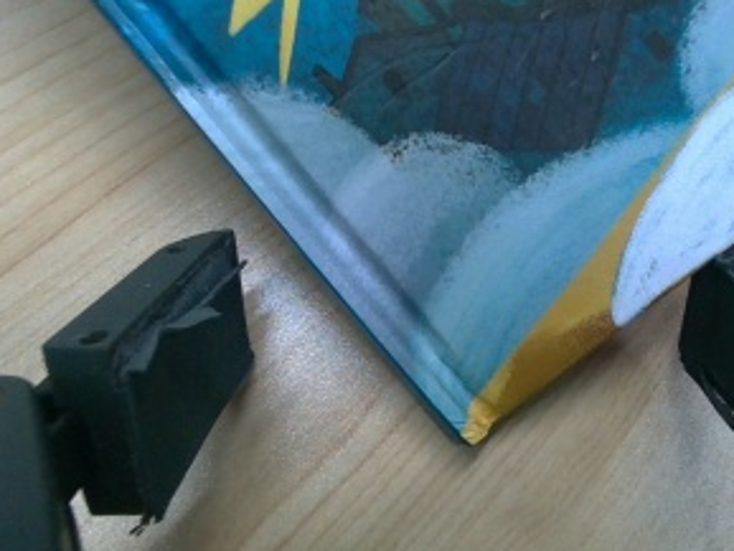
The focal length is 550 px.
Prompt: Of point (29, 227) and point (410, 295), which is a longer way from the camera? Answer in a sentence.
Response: Point (29, 227) sits farther back.

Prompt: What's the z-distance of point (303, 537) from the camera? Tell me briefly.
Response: 91 mm from the camera.

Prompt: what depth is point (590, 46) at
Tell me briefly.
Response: 83 mm, roughly.

